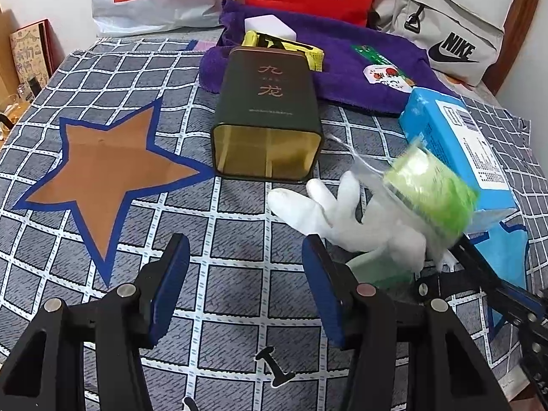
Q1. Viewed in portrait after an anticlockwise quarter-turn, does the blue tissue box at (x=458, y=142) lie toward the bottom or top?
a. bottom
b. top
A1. b

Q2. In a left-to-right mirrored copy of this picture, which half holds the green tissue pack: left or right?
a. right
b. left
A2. b

